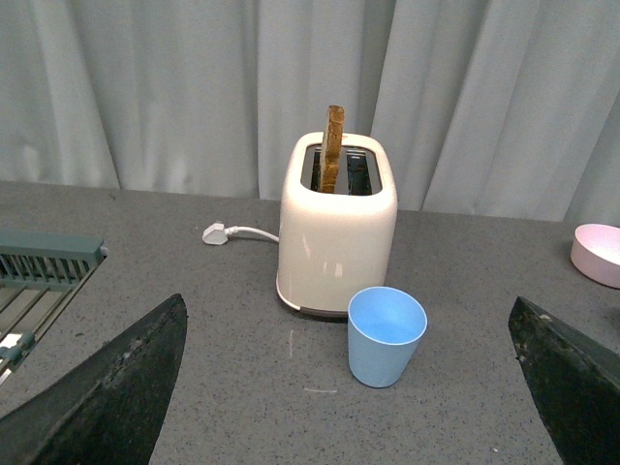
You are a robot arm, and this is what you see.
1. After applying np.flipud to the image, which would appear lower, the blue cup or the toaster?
the toaster
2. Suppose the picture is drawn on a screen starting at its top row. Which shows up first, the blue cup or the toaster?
the toaster
